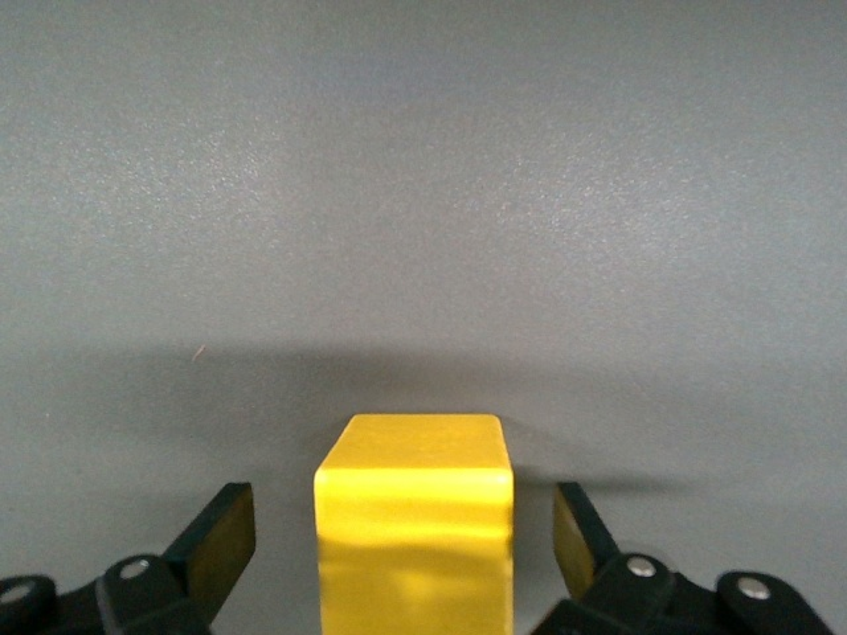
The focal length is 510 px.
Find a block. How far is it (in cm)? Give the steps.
Location: (413, 523)
Edges: (315, 524), (512, 524)
Apparent size = 512 - 315 = 197 px
Actual size ≈ 4.5 cm
Distance = focal length × actual size / apparent size = 510 × 4.5 / 197 = 11.6 cm
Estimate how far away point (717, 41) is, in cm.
16.1
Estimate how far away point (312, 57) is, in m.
0.17
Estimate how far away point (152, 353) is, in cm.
17.5
